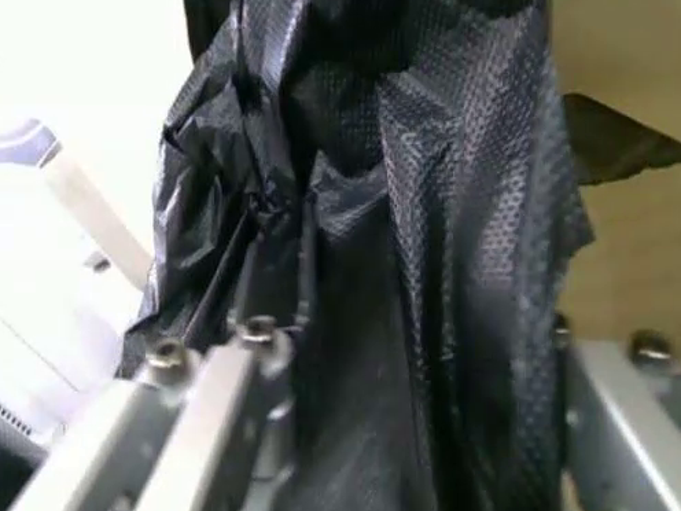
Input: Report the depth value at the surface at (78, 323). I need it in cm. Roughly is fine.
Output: Approximately 107 cm.
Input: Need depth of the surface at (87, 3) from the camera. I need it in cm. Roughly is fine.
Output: Approximately 43 cm.
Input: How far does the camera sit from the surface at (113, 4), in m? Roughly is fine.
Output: Approximately 0.42 m.
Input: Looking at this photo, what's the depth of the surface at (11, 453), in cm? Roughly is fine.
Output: Approximately 104 cm.
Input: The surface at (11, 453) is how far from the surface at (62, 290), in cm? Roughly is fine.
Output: Approximately 32 cm.
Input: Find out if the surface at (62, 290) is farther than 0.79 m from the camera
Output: Yes.
